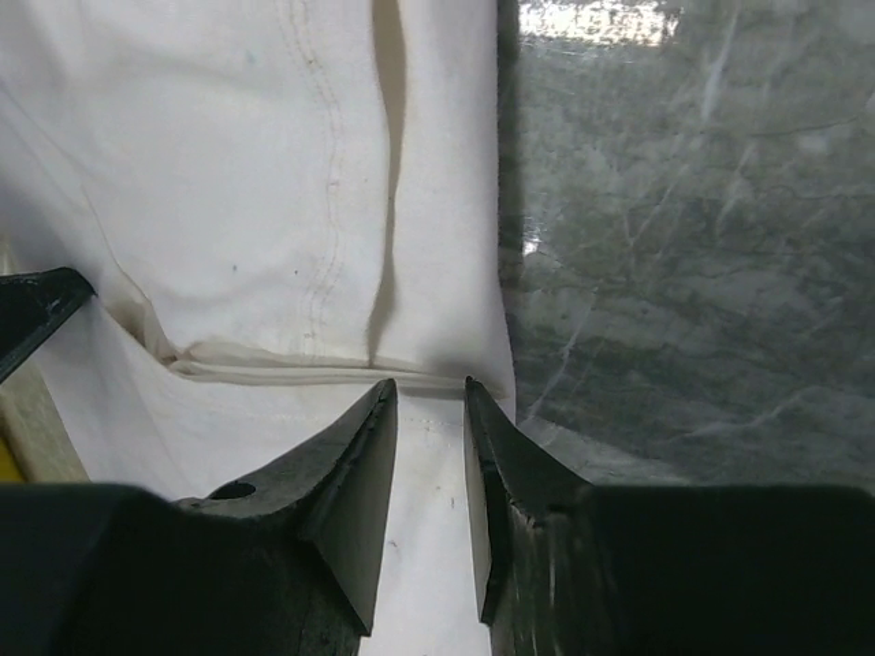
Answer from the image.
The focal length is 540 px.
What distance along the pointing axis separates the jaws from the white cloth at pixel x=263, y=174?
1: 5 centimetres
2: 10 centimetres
1: 5 centimetres
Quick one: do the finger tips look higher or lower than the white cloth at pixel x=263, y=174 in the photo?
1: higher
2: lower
2: lower
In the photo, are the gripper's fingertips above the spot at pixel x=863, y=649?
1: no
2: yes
2: yes
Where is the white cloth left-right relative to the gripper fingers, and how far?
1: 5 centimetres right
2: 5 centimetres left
2: 5 centimetres left
